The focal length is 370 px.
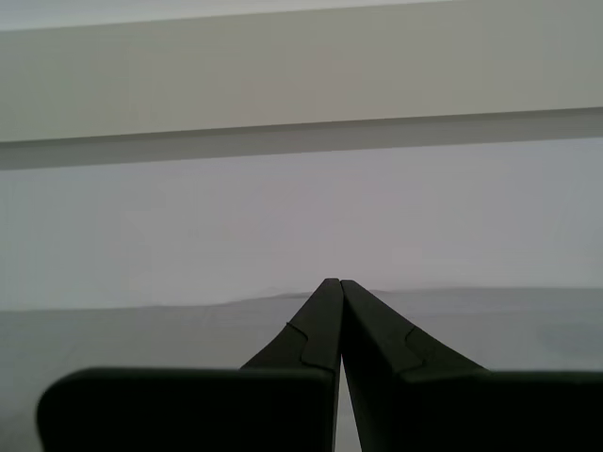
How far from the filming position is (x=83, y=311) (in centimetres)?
58.3

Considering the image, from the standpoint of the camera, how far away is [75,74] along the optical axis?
0.40m

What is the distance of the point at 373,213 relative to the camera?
502mm

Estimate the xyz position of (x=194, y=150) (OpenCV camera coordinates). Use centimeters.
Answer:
(-14.9, -10.2, 47.9)

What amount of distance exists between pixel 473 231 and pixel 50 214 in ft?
1.97

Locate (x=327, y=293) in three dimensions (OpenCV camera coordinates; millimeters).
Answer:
(5, 17, 95)

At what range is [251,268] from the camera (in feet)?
1.78

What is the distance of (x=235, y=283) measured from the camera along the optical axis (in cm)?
55.3

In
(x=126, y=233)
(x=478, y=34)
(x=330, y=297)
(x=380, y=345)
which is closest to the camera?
(x=380, y=345)

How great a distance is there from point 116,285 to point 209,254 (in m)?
0.16

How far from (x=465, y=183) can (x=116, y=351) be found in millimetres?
535

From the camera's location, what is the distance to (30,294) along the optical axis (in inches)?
22.49

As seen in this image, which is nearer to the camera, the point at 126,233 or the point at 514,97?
the point at 514,97

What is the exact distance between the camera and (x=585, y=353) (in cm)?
44.1

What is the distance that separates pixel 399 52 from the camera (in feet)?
1.27

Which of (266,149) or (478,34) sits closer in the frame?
(478,34)

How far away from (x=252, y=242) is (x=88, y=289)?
10.87 inches

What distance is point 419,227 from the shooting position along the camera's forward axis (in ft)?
1.67

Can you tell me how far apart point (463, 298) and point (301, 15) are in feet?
1.40

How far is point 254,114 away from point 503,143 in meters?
0.32

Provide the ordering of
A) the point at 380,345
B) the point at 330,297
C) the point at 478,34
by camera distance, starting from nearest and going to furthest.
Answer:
the point at 380,345, the point at 330,297, the point at 478,34

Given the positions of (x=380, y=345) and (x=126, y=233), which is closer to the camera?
(x=380, y=345)

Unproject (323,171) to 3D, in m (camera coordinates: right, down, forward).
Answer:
(0.021, -0.074, 0.484)
